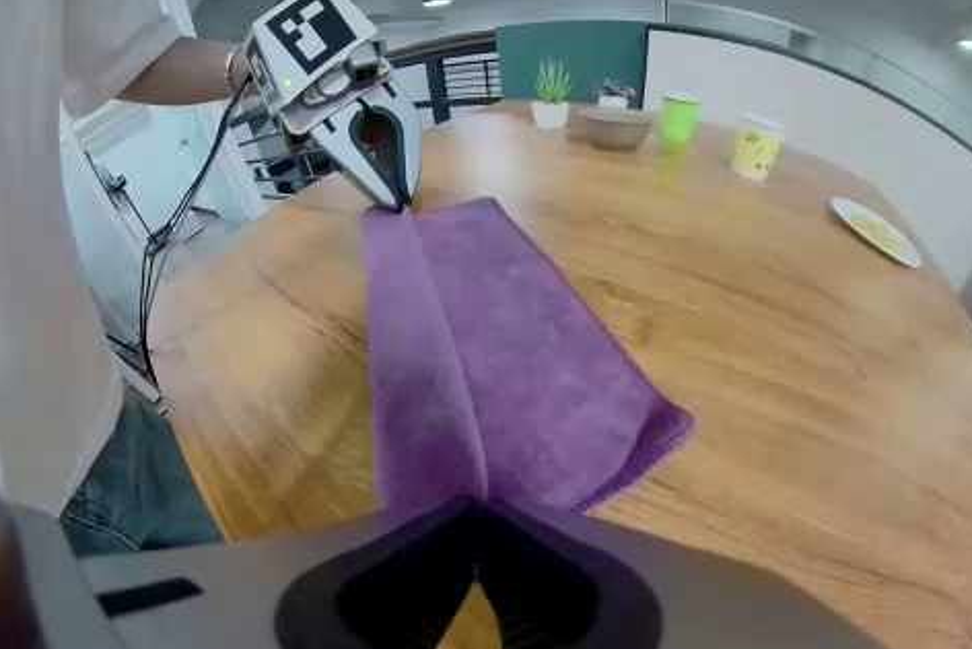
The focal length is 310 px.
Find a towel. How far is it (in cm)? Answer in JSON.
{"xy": [503, 390], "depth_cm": 16.1}
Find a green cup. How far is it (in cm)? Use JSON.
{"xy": [678, 108], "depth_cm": 38.3}
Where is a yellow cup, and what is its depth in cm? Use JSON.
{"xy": [750, 153], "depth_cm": 30.8}
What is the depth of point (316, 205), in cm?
39.3
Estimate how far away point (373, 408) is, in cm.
16.1
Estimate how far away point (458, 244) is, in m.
0.26
